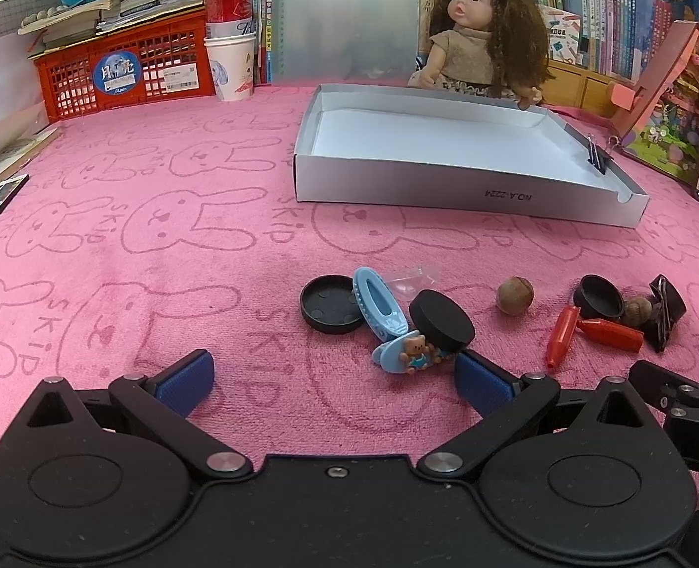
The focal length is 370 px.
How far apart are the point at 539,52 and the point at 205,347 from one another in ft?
1.685

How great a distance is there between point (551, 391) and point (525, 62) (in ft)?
1.592

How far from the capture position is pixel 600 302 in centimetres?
18.7

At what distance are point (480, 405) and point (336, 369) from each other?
0.216 ft

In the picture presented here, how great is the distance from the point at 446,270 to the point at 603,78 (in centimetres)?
61.4

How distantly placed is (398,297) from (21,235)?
0.313 metres

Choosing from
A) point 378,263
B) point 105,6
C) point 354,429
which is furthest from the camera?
point 105,6

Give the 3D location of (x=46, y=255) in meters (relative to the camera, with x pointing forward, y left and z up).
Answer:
(0.206, 0.223, 0.018)

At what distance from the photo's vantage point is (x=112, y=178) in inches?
11.41

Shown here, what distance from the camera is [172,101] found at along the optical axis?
19.28 inches

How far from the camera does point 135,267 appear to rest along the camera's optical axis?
0.657 feet

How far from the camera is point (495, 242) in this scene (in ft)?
0.754

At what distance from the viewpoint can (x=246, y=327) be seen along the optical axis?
0.174 m

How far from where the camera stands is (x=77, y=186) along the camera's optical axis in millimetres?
281

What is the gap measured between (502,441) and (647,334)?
182 mm

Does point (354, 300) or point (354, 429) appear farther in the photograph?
point (354, 300)

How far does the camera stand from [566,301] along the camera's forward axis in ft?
0.630

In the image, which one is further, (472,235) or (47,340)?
(472,235)

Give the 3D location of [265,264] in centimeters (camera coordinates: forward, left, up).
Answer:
(20.7, 4.7, 1.1)

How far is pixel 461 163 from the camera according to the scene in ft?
1.036

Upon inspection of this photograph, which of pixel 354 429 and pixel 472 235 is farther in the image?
pixel 472 235

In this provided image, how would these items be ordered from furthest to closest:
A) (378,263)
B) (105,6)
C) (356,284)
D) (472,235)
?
(105,6) → (472,235) → (378,263) → (356,284)

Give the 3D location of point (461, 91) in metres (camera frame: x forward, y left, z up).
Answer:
(0.457, -0.162, 0.270)
